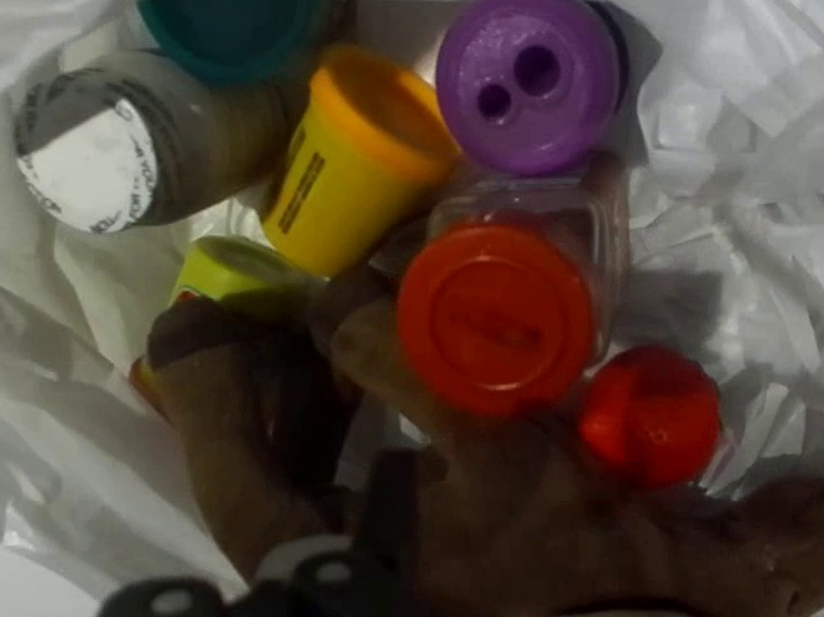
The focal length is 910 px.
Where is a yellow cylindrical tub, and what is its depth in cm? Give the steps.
Pixel: (335, 181)
Endpoints: (332, 276), (403, 69)
Span in the image = √((403 - 332)² + (276 - 69)²) = 219 px
Actual span ≈ 6.6 cm
Distance = focal length · actual span / span in the image = 910 · 6.6 / 219 = 27.4 cm
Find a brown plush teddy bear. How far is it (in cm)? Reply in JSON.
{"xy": [552, 526], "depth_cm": 25.3}
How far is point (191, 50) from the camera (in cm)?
23.6
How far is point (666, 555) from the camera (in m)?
0.253
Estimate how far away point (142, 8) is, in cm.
22.8
